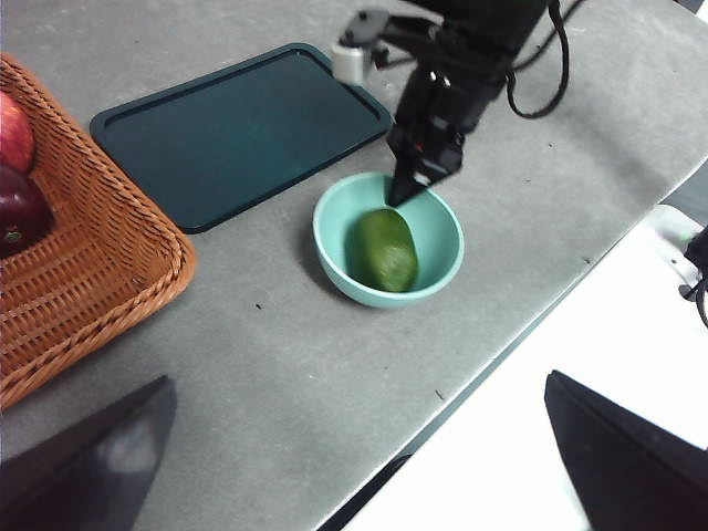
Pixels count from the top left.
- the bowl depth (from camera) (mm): 431
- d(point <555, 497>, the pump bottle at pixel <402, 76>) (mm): pump bottle not visible
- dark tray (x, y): <239, 126>
